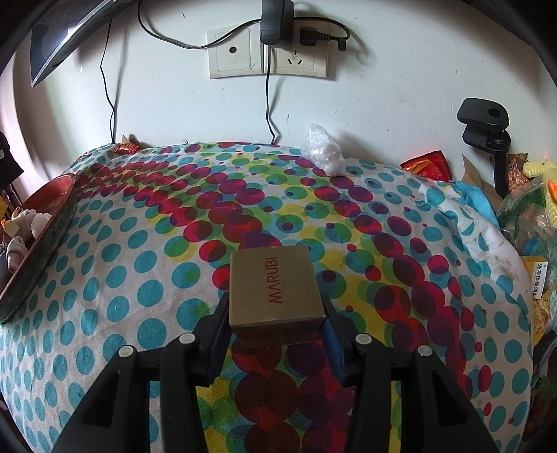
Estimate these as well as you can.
Operator: need width of the tan box
Use centimetres. Roughly is fine.
Robot: 4 centimetres
Operator: Which has the lower depth value, the dotted cloth or the tan box?
Robot: The tan box
